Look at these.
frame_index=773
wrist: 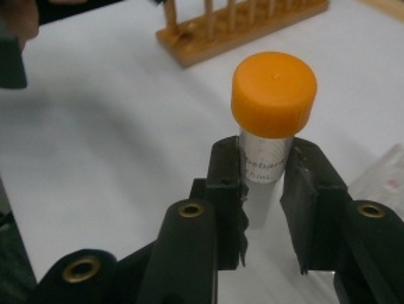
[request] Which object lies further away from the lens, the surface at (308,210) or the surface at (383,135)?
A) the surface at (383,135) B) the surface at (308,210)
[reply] A
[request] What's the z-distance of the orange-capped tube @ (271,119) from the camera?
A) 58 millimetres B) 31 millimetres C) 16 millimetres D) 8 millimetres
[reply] A
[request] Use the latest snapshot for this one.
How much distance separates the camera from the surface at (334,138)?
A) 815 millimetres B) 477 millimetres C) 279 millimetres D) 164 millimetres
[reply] C
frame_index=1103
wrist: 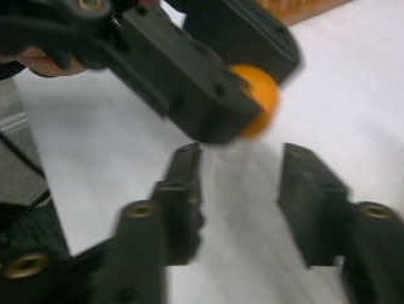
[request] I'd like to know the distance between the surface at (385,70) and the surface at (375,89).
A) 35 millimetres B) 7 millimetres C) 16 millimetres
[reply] A
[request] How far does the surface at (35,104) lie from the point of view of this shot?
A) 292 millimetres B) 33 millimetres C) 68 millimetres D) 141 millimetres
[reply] A
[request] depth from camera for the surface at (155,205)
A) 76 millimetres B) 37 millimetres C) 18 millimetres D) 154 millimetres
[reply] A
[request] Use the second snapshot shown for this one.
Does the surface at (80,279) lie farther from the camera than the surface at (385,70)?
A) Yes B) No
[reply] B
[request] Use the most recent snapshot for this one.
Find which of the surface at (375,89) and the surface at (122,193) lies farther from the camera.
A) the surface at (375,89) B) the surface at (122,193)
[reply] A
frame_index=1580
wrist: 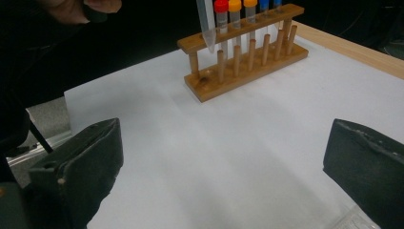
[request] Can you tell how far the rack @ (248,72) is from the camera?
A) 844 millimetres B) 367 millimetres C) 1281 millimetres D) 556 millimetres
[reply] B
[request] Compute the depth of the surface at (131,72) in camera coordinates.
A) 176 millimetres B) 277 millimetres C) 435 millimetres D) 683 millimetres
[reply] C
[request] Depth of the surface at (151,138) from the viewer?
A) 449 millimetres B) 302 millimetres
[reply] B
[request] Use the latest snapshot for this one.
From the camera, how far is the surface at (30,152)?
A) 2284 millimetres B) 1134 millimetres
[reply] B
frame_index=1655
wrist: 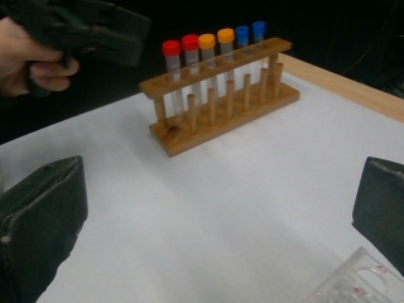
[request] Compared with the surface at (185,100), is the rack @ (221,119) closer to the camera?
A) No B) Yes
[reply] B
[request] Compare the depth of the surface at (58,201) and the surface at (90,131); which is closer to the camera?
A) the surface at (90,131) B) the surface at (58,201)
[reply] B
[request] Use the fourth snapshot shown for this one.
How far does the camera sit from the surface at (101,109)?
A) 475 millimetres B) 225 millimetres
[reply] A
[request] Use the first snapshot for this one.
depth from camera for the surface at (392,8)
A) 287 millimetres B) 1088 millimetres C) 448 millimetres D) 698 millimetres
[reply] C
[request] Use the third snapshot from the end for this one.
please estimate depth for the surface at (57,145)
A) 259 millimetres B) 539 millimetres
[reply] A
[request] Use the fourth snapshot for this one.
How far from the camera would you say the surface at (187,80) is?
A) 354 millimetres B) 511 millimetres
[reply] A
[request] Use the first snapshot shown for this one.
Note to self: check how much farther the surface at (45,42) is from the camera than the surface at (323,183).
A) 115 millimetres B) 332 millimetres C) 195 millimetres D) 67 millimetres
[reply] B
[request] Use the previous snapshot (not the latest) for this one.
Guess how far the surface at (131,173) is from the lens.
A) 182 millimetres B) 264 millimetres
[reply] B
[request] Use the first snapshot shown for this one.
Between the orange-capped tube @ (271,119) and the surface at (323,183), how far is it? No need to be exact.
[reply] 25 millimetres
